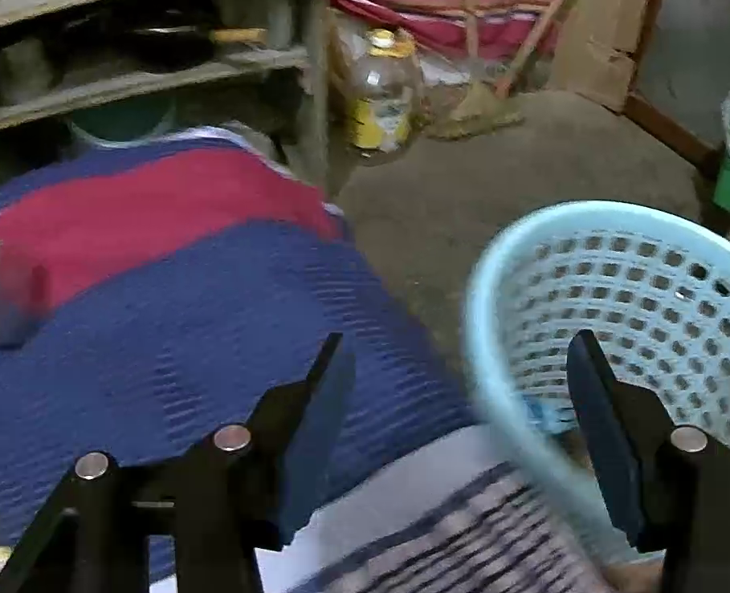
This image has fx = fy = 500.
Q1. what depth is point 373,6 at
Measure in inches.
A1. Around 46.6in.

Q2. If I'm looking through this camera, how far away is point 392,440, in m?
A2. Estimated at 0.216m.

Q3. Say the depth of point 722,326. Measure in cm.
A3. Maybe 31.6cm.

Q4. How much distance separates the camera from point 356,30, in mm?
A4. About 1187mm.

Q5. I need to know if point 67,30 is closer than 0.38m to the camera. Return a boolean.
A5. False

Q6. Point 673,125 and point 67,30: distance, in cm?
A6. It comes to 175.4cm.

